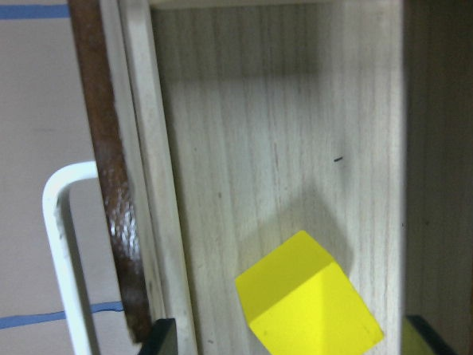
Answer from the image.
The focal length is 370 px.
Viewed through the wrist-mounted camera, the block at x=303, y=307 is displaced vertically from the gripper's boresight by 5 mm up.
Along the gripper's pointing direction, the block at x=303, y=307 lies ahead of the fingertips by 8 mm.
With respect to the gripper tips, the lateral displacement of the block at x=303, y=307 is 9 mm right.
